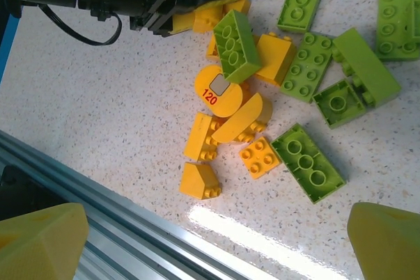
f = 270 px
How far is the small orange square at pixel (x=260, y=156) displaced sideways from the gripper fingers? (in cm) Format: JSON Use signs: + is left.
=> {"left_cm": -4.5}
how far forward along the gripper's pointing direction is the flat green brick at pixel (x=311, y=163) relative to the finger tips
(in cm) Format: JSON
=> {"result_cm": 12.5}
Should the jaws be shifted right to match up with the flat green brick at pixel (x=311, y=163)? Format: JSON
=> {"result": true}
